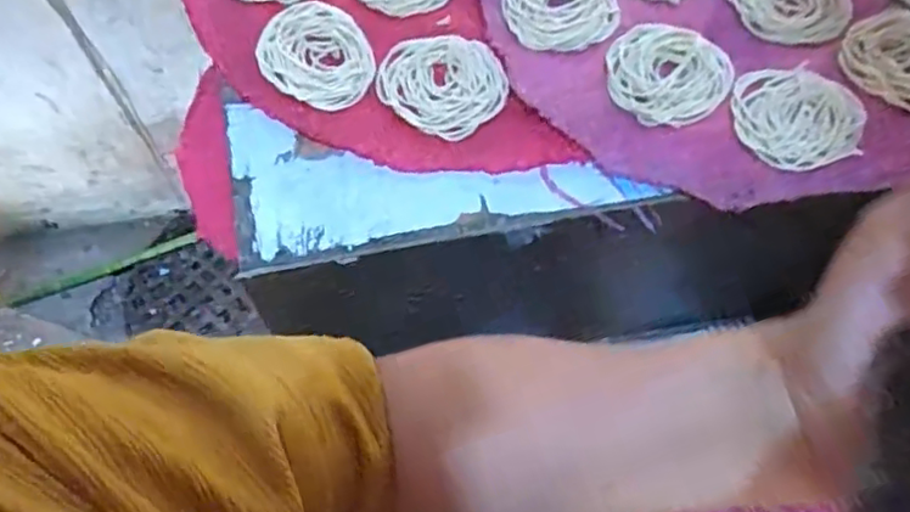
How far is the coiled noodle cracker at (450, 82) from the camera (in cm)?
42.8
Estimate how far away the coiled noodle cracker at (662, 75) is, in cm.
42.0
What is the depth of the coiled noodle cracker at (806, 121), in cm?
41.2
